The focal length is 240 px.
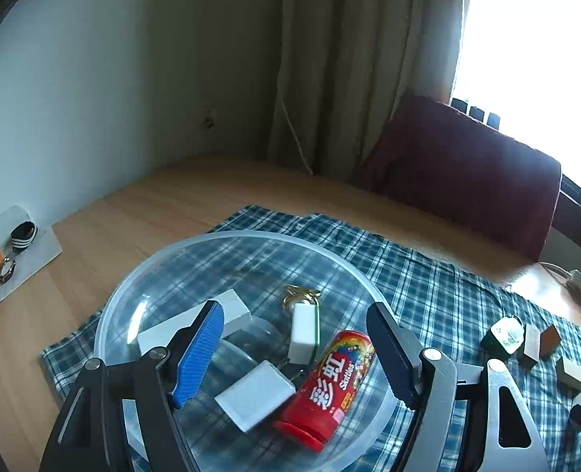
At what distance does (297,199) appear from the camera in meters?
0.40

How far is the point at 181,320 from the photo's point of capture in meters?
0.16

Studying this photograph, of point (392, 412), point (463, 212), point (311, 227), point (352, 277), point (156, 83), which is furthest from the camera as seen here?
point (463, 212)

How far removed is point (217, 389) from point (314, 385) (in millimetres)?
68

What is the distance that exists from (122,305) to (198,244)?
0.312 ft

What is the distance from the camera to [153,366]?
0.203 feet

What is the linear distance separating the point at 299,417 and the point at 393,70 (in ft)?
2.12

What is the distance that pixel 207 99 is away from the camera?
1.653ft

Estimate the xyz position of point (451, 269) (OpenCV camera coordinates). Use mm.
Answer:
(217, 44, 275)

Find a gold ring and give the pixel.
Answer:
(292, 298)

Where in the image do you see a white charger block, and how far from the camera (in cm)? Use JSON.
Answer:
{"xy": [254, 394], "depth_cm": 12.2}

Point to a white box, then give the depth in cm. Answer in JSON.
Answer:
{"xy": [229, 308], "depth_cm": 17.3}

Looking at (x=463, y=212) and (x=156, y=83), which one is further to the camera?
(x=463, y=212)

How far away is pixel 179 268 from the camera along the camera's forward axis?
0.24 m

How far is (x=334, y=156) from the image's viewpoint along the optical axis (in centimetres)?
65.1

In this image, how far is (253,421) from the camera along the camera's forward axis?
0.358ft

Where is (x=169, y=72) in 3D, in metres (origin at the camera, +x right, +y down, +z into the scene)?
(-0.257, -0.348, 0.385)

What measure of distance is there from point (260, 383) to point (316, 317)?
0.06 metres

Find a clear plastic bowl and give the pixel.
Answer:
(143, 283)

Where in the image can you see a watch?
(5, 260)

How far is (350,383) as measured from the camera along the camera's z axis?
12.8cm

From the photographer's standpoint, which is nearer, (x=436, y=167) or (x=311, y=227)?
(x=311, y=227)

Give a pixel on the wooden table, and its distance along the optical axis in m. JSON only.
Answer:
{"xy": [174, 201], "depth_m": 0.363}
